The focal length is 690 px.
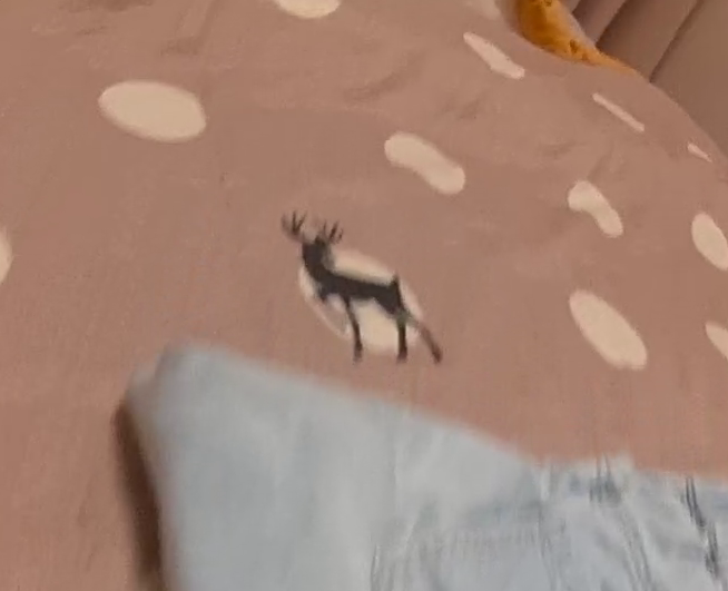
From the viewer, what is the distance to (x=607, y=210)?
0.62 meters

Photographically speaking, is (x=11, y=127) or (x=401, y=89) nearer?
(x=11, y=127)

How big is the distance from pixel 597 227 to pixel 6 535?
52.8 centimetres

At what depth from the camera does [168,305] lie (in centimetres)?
27.0

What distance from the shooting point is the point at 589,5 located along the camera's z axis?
140.8 cm

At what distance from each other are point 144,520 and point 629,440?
0.27 metres

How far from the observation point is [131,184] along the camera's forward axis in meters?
0.33

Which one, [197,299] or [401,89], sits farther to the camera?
[401,89]

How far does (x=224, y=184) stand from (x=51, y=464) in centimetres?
20.8

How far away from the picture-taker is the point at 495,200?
20.05 inches

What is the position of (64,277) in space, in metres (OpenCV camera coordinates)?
(-0.117, -0.011, 0.256)

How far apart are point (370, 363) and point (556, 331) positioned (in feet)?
0.51

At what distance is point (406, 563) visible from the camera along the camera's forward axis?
17.5 cm

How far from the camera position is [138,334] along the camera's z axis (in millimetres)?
250

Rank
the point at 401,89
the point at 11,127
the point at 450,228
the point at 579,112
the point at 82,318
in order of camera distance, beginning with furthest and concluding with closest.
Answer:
1. the point at 579,112
2. the point at 401,89
3. the point at 450,228
4. the point at 11,127
5. the point at 82,318

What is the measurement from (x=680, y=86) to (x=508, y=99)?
113.8 centimetres

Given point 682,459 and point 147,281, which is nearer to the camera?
point 147,281

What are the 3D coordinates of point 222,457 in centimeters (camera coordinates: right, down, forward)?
(-3.7, 4.2, 17.3)

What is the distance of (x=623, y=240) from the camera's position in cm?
59.2

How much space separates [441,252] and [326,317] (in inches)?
4.87

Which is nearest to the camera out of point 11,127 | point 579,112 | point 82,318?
point 82,318

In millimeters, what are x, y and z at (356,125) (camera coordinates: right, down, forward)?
(-4, -123, 486)

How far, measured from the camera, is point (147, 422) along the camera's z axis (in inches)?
7.04
